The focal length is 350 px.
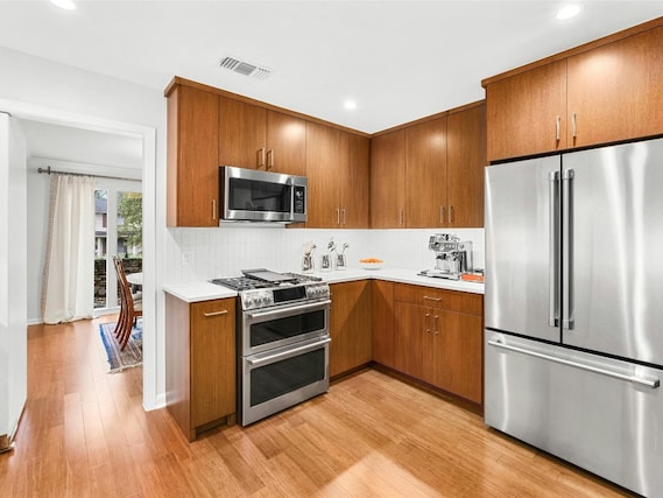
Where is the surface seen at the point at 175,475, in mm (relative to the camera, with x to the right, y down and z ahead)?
(-863, 1256, 1961)

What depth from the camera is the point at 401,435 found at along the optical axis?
7.50 ft

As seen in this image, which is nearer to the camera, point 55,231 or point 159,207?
point 159,207

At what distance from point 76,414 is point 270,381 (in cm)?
145

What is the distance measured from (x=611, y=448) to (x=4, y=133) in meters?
3.86

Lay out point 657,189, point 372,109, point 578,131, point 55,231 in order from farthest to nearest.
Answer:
point 55,231 → point 372,109 → point 578,131 → point 657,189

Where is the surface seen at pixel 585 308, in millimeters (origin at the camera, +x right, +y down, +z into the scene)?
(1400, 327, 1836)

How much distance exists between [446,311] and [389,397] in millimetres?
858

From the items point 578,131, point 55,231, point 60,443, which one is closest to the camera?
point 578,131

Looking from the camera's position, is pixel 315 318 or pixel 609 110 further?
pixel 315 318

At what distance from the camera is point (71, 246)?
539 centimetres

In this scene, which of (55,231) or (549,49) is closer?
(549,49)

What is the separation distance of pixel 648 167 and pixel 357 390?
248cm

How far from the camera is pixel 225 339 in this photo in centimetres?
239

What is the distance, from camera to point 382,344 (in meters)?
3.25

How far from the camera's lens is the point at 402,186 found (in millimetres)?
3518

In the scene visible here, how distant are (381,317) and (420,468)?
142 centimetres

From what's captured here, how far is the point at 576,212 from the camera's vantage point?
1.86 meters

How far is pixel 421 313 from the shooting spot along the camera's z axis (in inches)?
113

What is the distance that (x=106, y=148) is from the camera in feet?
15.3

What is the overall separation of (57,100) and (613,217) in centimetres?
339

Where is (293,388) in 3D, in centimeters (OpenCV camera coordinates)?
(-29, 108, 268)

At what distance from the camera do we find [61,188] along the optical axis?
5316mm
